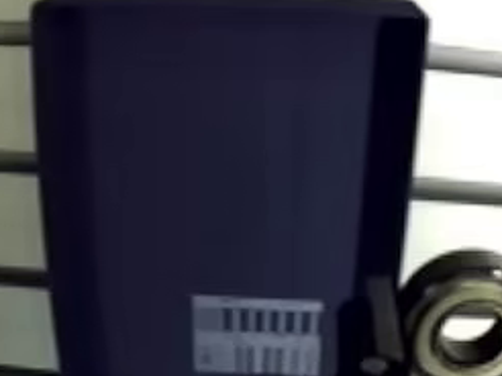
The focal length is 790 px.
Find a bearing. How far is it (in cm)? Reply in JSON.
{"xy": [437, 313], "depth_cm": 17.3}
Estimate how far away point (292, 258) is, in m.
0.29
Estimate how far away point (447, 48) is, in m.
0.27
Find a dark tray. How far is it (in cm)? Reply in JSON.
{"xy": [219, 207], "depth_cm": 28.4}
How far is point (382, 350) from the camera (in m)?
0.14
